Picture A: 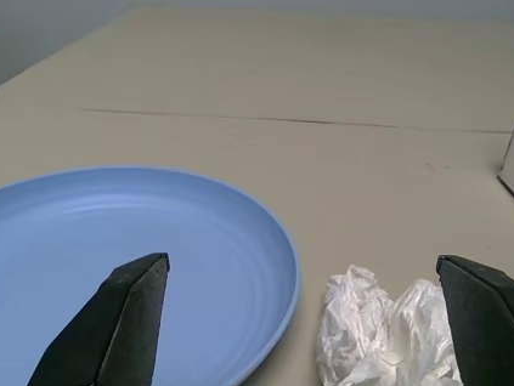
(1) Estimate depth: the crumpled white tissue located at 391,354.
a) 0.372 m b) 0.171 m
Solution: b
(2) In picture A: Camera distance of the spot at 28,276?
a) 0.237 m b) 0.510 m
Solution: a
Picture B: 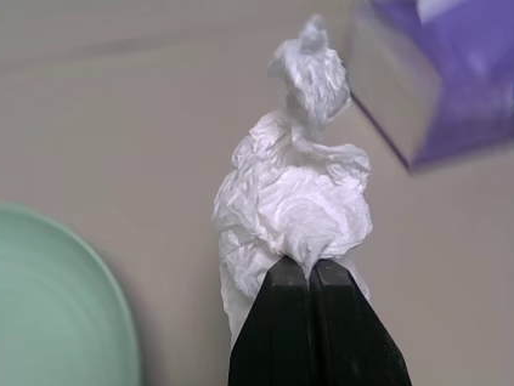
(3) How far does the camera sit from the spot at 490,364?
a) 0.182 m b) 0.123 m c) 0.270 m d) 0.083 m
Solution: a
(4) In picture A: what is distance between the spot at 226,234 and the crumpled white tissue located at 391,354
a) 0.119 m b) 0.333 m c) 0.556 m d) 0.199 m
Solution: a
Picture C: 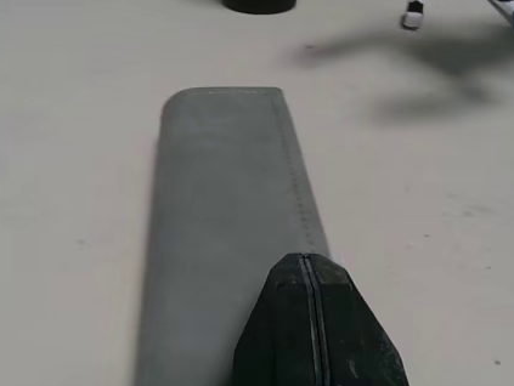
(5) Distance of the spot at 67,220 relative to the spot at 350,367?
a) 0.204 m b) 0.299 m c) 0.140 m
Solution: c
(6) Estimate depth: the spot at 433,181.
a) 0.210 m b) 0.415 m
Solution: a
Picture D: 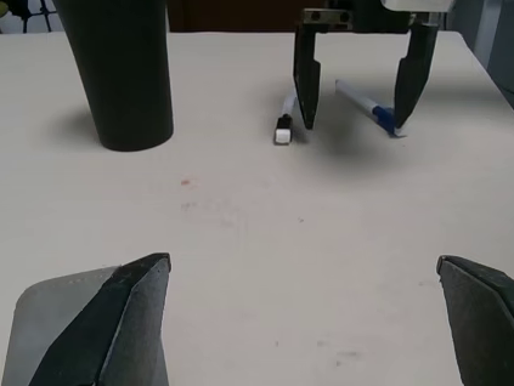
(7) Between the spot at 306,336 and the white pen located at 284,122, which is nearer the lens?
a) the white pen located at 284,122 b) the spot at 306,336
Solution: b
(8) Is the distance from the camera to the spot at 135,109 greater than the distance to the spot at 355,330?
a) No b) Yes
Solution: b
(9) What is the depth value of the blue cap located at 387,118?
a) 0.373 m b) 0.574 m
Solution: a
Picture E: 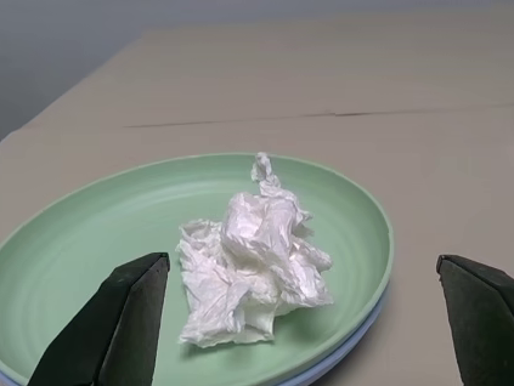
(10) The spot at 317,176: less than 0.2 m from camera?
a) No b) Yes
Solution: a
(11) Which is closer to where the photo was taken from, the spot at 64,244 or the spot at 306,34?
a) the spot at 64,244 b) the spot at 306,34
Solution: a
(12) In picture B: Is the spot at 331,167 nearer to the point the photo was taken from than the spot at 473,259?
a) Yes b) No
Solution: a
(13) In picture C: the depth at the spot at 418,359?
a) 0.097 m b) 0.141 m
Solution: b
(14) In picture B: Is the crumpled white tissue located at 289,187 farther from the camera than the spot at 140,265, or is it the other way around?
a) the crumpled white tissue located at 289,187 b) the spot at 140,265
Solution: b
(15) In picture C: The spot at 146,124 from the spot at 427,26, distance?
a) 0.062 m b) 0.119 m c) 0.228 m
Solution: c
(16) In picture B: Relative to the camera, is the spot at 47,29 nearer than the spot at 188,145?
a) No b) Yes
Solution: a
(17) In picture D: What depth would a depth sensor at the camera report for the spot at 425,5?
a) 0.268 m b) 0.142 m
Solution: a
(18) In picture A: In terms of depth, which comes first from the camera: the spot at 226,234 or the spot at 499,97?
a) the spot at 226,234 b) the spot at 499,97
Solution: a
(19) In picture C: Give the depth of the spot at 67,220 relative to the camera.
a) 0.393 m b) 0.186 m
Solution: b
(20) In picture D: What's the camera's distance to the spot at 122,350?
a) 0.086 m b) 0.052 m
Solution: a
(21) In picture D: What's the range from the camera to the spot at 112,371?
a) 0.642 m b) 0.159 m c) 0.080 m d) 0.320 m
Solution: c
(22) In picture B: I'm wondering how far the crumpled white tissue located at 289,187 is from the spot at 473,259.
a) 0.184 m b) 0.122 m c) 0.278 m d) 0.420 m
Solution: b
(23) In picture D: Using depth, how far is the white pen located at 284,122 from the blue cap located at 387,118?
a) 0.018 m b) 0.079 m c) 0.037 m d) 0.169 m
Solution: b
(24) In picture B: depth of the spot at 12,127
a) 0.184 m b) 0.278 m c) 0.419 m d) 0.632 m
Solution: b
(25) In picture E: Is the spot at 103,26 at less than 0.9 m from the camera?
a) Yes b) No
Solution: b
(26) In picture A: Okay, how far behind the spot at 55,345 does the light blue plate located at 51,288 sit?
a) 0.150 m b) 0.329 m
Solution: a
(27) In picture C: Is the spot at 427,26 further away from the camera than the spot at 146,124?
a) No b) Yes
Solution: b
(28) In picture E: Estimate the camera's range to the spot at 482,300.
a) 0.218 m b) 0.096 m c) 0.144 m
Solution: b
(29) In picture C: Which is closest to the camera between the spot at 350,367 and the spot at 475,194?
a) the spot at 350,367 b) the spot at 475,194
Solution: a
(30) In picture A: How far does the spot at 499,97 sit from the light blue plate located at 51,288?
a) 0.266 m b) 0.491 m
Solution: b
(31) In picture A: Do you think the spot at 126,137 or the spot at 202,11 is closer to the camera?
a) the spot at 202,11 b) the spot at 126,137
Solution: b
